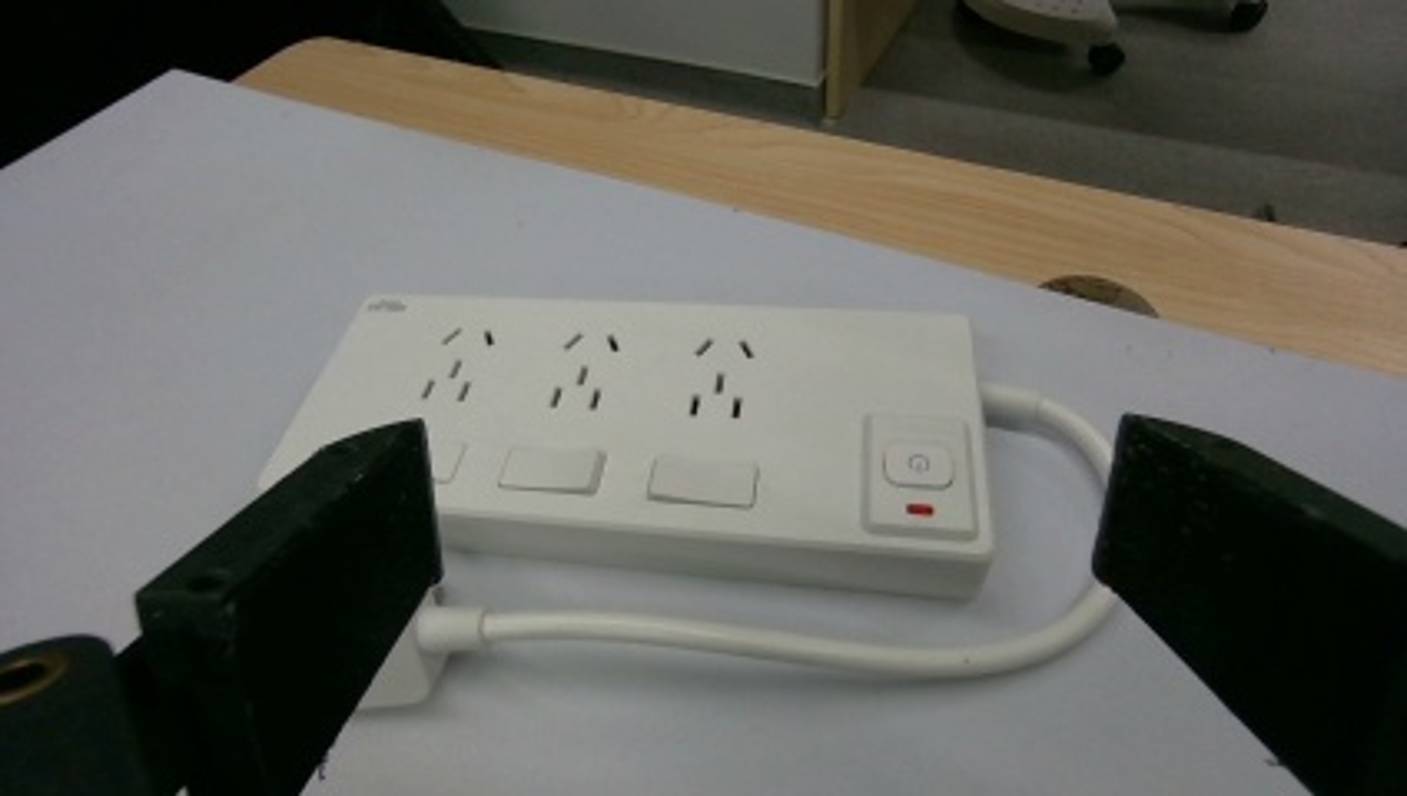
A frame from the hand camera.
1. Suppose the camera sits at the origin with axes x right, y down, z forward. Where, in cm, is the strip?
[-1.1, 1.2, 21.1]
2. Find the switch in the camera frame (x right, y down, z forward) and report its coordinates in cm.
[5.8, 1.8, 19.4]
